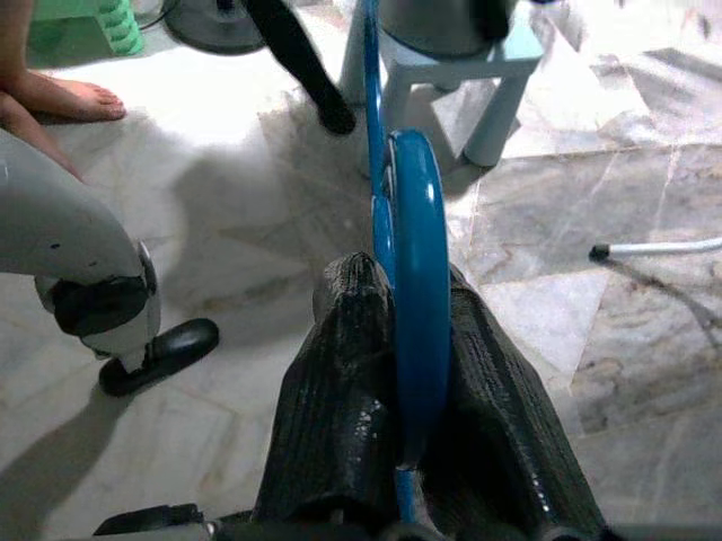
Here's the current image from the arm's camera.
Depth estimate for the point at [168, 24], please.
Roughly 1075 millimetres.
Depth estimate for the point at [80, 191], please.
Roughly 353 millimetres.
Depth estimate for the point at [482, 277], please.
Roughly 905 millimetres.
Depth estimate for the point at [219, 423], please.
Roughly 718 millimetres.
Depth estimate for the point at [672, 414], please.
Roughly 850 millimetres.
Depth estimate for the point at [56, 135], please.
Roughly 915 millimetres.
